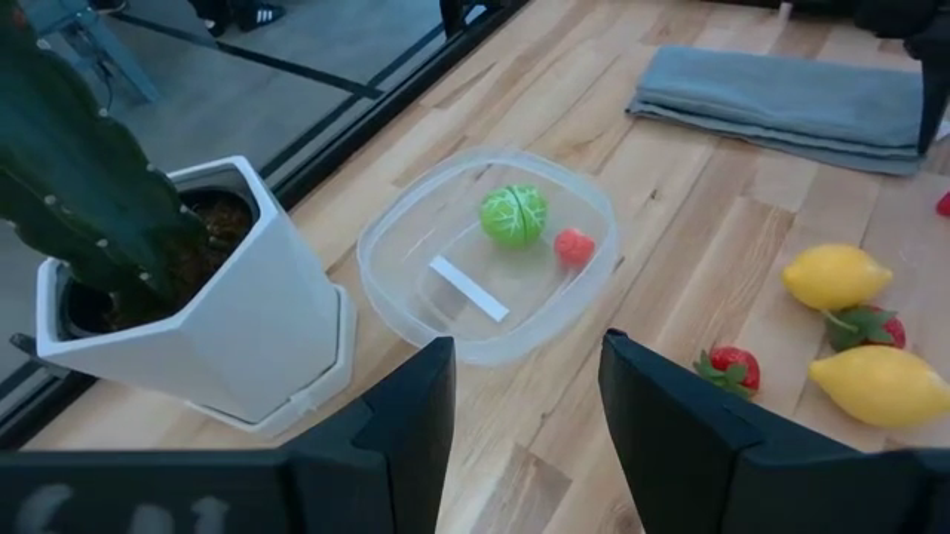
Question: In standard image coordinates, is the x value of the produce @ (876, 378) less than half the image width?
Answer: no

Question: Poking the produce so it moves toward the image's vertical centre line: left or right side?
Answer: right

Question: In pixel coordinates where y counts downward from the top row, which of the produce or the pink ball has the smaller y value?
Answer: the pink ball

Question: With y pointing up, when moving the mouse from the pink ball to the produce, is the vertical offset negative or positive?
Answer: negative

